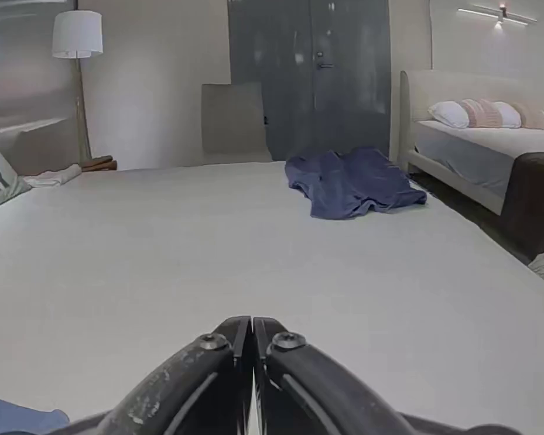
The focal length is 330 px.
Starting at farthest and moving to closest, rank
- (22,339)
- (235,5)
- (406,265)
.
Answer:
(235,5)
(406,265)
(22,339)

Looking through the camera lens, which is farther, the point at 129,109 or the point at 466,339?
the point at 129,109

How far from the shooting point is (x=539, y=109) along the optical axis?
2.453 m

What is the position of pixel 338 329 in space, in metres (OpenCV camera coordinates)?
(0.090, 0.153, 0.432)

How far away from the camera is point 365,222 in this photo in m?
0.742

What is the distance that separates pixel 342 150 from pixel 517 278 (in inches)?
101.97

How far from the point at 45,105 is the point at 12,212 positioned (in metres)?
1.614

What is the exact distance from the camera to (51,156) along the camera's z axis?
82.32 inches

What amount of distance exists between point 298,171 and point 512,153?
131.5 cm

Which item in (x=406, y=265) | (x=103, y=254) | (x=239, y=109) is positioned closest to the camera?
(x=406, y=265)

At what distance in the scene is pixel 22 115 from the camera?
5.622ft

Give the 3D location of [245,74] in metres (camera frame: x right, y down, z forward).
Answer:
(-0.216, -1.201, 2.621)

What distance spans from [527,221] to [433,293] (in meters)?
1.348

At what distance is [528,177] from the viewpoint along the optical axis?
53.03 inches

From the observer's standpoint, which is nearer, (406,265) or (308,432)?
(308,432)

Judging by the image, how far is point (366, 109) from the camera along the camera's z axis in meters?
2.828

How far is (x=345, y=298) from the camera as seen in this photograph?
49.6cm

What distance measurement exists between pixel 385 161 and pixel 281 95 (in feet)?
6.246

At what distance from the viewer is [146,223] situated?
77.5 cm

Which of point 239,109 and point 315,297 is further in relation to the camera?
point 239,109

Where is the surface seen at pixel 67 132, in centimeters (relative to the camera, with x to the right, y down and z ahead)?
(-165.5, -65.8, 228.8)

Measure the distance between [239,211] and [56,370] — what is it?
573 millimetres

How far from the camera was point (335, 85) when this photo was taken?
272.2cm
